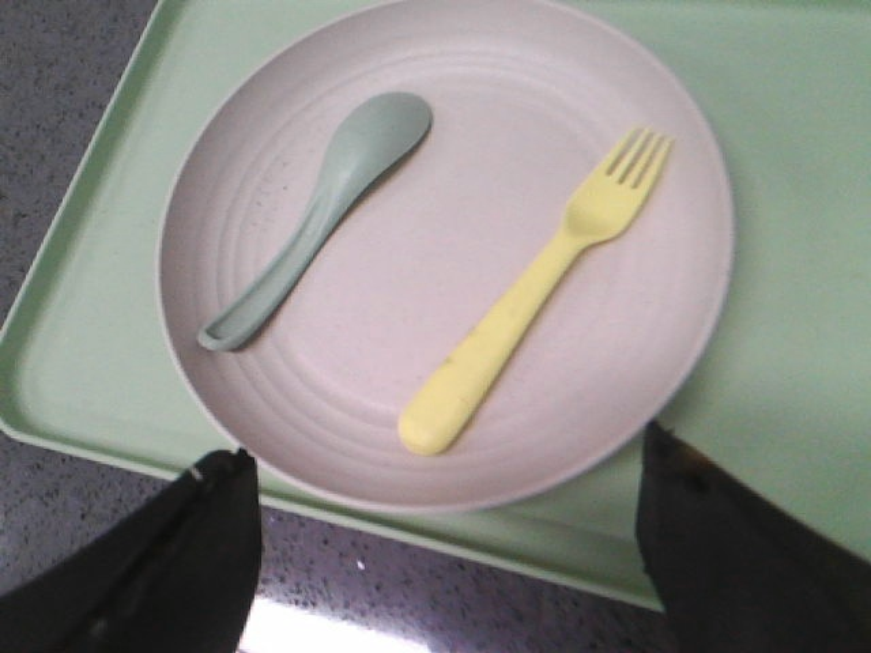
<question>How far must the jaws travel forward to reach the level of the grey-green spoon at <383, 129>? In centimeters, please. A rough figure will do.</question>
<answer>Looks like 21 centimeters.</answer>
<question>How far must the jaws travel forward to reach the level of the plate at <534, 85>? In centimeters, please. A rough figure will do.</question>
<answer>Looks like 22 centimeters.</answer>
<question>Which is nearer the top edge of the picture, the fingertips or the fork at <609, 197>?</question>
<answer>The fork at <609, 197> is nearer the top of the picture than the fingertips.</answer>
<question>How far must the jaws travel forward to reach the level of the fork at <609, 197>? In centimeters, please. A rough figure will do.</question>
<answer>Looks like 18 centimeters.</answer>
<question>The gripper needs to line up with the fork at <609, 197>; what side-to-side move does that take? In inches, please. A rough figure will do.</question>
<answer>3 inches to the right, roughly.</answer>
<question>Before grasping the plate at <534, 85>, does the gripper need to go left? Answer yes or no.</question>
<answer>No.</answer>
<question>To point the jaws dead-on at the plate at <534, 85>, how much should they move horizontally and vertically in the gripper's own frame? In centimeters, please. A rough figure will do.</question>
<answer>Shift 4 centimeters to the right and 6 centimeters up.</answer>
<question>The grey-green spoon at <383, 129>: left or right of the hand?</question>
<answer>Should be left.</answer>
